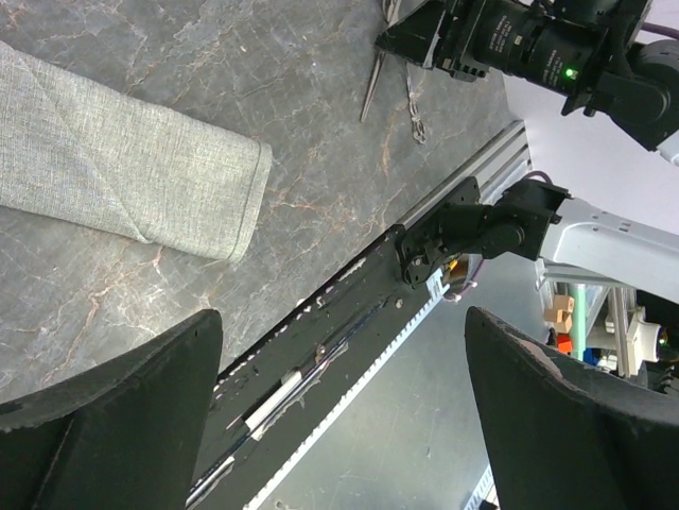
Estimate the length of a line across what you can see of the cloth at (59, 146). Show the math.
Physical size ≈ 8.5 cm
Edge pixels: (34, 211), (86, 79)
Size in the image = √((86 − 34)² + (211 − 79)²) = 142 px
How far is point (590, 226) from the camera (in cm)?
46.7
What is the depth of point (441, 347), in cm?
62.8
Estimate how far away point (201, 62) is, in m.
0.351
